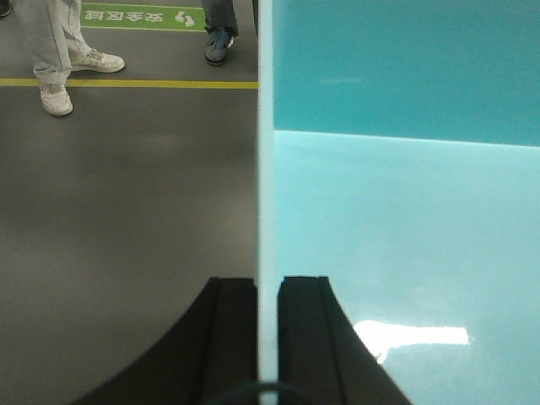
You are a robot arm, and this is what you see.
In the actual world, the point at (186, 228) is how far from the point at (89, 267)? 33.5 cm
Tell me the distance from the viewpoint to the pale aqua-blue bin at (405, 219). 21.6 cm
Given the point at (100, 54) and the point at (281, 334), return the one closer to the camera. The point at (281, 334)
